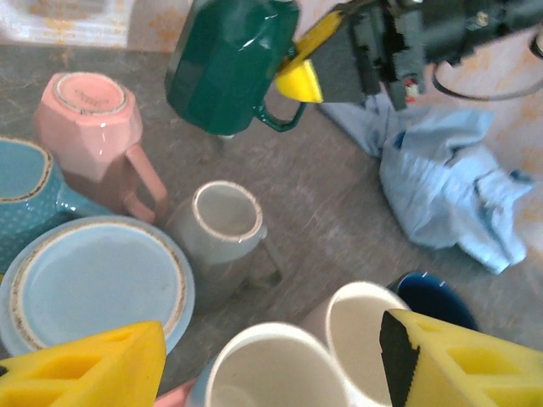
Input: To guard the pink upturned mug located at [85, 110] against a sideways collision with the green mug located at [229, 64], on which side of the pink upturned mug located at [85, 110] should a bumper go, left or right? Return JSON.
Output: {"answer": "right"}
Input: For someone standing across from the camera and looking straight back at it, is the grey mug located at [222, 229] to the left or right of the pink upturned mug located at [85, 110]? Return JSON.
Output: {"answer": "left"}
